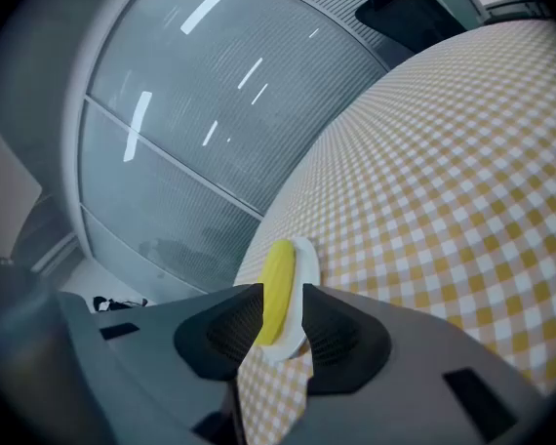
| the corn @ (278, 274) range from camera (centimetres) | 19.6 |
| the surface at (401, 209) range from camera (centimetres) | 12.0 |
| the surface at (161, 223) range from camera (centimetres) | 92.3 |
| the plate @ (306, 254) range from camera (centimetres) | 21.0 |
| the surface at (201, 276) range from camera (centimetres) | 121.9 |
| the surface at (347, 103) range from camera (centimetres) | 53.8 |
